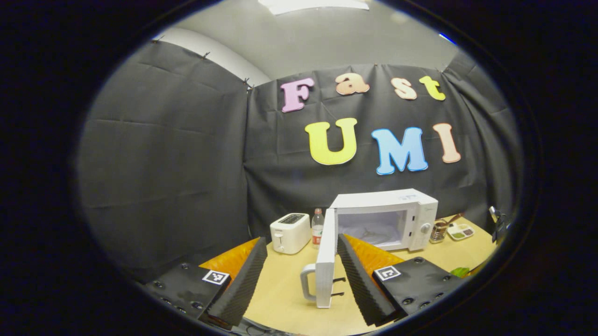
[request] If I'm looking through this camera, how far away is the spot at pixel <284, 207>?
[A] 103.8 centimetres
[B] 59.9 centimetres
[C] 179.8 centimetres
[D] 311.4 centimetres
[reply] A
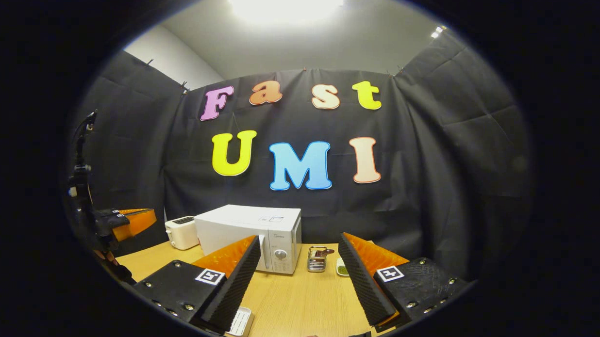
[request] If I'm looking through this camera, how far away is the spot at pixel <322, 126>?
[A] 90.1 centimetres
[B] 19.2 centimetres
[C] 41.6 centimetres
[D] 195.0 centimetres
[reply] A
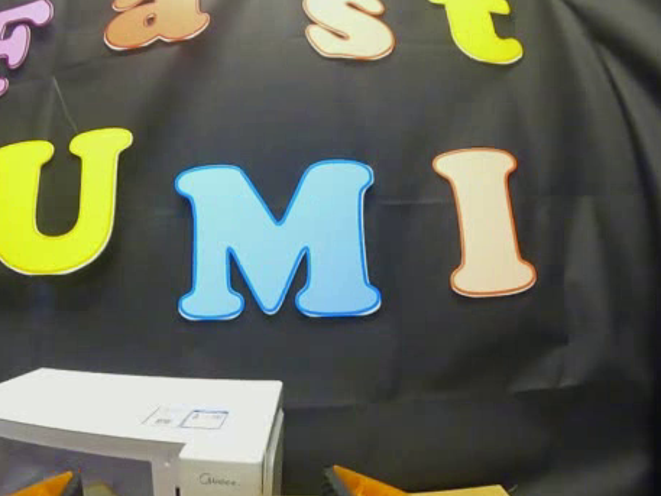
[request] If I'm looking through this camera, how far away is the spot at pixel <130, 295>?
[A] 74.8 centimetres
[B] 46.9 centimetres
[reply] A
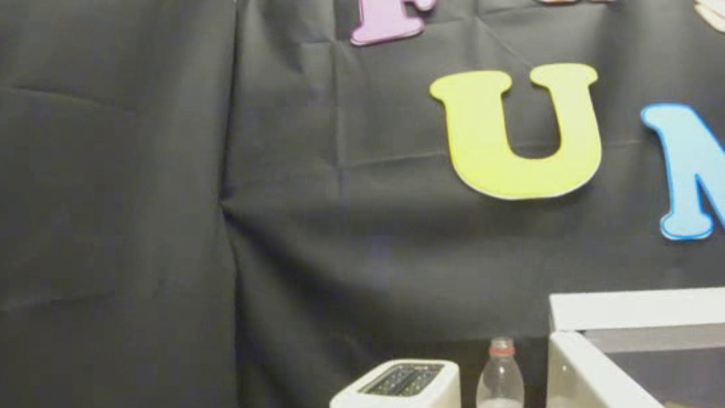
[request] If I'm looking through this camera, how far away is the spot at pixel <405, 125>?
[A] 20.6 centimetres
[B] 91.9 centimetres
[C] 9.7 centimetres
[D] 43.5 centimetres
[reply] B
